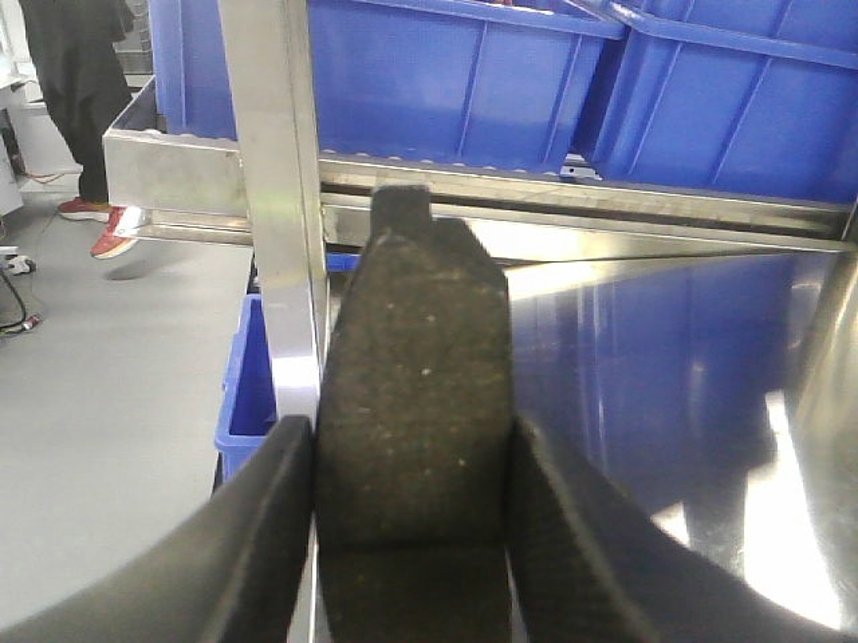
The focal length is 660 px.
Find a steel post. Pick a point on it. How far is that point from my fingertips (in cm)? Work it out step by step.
Where the fingertips would meet: at (418, 458), depth ≈ 12.0 cm
Steel post: at (275, 201), depth ≈ 58.5 cm
Forward = object depth - fingertip depth = 58.5 - 12.0 = 46.5 cm
Right of the fingertips ≈ -12.5 cm
Down from the fingertips ≈ -11.0 cm
Total distance = √(forward² + right² + down²) = √(46.5² + (-12.5)² + (-11.0)²) = 49.4 cm
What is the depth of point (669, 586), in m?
0.072
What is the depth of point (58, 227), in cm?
233.2
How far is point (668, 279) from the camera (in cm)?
64.2
